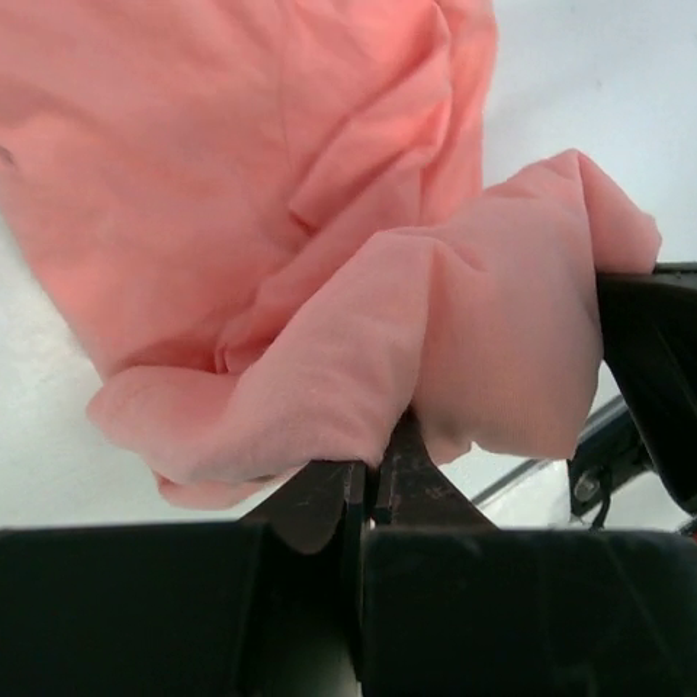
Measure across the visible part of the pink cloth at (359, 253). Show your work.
Physical size ~ 21.7 cm
Endpoints: (23, 253), (655, 253)
Size in the image = 655 - 23 = 632 px
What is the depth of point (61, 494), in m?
0.24
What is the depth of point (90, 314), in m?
0.21
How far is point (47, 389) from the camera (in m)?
0.23
